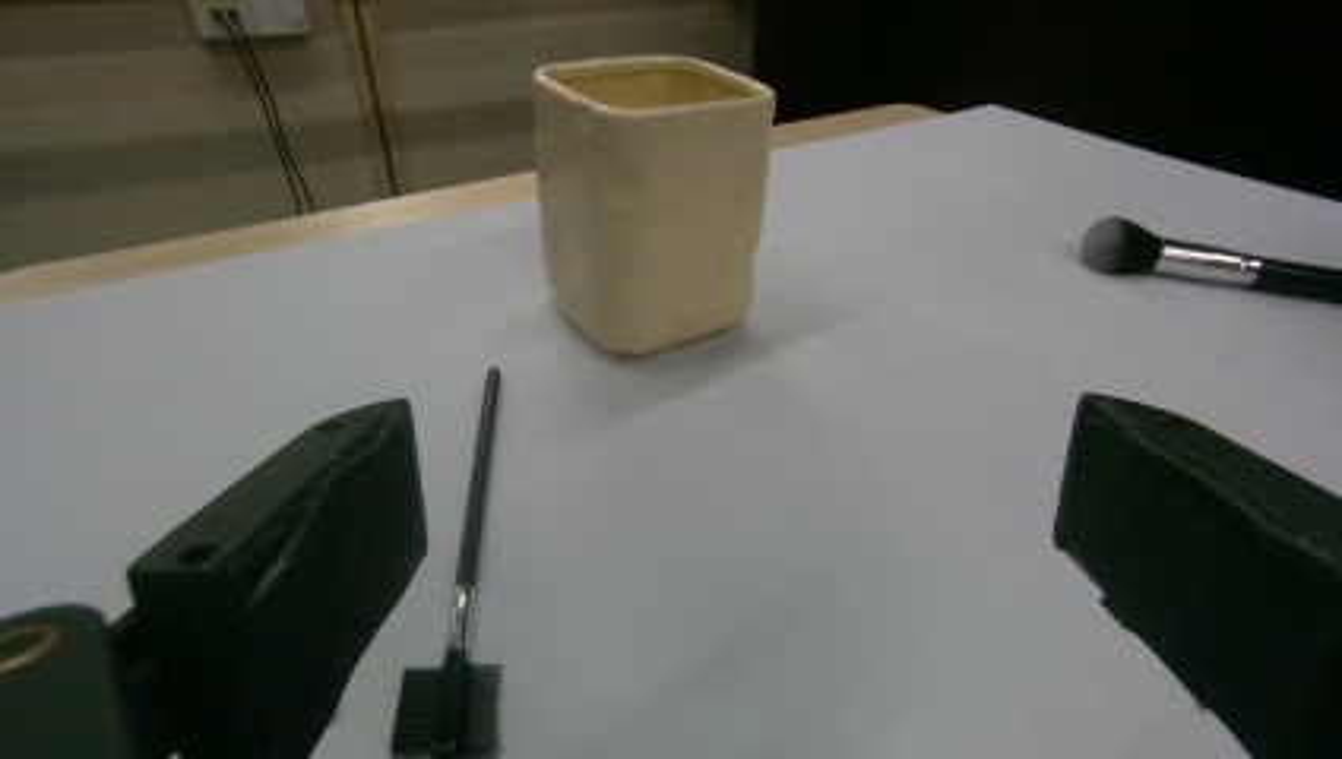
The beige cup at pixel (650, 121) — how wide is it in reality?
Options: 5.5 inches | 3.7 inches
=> 3.7 inches
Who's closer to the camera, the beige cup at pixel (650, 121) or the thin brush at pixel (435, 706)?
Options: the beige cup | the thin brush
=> the thin brush
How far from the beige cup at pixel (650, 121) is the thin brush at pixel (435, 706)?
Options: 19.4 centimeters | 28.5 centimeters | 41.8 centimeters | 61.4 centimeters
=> 19.4 centimeters
